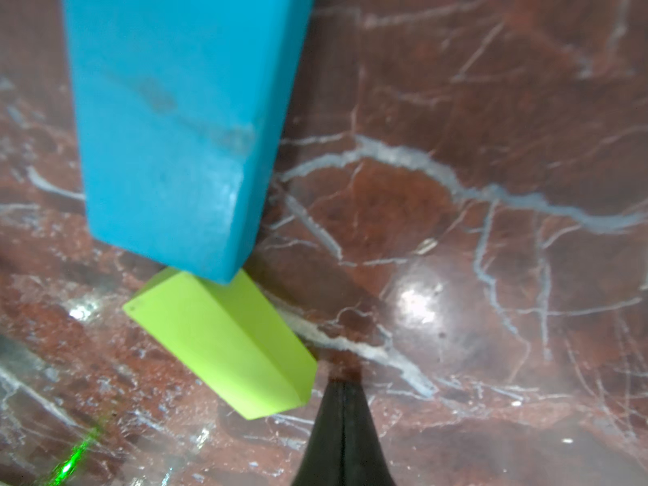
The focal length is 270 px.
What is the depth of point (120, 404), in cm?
11.3
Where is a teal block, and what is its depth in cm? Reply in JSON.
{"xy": [176, 126], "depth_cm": 4.3}
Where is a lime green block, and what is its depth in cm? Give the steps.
Location: (218, 344)
Endpoints: (196, 375), (265, 297)
Span in the image = √((265 − 196)² + (375 − 297)²) = 104 px
Real span ≈ 2.8 cm
Distance = focal length × real span / span in the image = 270 × 2.8 / 104 = 7.3 cm
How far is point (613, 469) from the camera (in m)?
0.107
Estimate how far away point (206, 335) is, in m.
0.069
